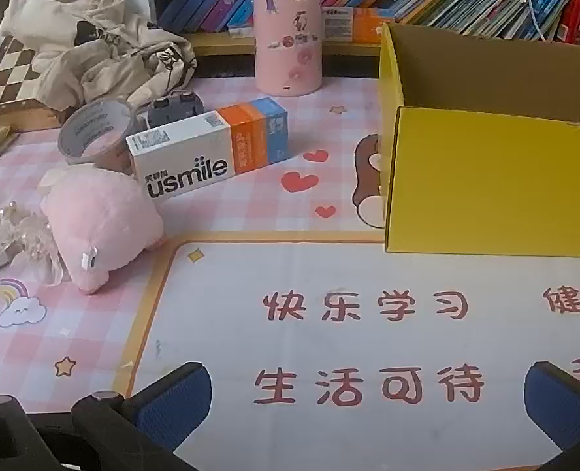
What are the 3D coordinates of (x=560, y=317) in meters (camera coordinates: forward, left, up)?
(0.297, -0.185, -0.056)

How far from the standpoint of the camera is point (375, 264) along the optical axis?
0.35 meters

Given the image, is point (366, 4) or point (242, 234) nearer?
point (242, 234)

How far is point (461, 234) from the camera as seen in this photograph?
339mm

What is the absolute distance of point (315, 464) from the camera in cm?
23.6

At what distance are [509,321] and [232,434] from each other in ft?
0.63

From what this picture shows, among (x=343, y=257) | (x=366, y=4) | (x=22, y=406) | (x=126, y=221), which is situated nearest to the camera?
(x=22, y=406)

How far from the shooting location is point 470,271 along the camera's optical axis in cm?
33.9

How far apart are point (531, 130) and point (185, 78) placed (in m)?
0.48

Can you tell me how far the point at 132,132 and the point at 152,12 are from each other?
0.28 metres

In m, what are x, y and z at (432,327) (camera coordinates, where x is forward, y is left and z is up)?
(0.301, -0.090, -0.059)

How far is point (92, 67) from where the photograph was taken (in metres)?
0.56

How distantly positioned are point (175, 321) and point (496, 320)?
0.21 m

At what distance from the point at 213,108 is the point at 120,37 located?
168 mm

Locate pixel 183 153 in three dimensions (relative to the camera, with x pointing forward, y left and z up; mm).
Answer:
(413, 93, 71)

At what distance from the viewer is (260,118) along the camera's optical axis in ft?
1.41

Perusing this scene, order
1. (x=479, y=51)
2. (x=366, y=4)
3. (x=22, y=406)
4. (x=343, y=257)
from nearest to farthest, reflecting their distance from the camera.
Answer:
(x=22, y=406) < (x=343, y=257) < (x=479, y=51) < (x=366, y=4)

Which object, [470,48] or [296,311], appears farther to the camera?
[470,48]

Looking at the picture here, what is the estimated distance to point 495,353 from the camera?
28.1 centimetres

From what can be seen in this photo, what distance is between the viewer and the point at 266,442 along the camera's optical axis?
0.25m

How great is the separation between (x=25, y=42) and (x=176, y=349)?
0.47m

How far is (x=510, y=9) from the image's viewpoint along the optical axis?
621 millimetres

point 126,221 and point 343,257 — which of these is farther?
point 343,257
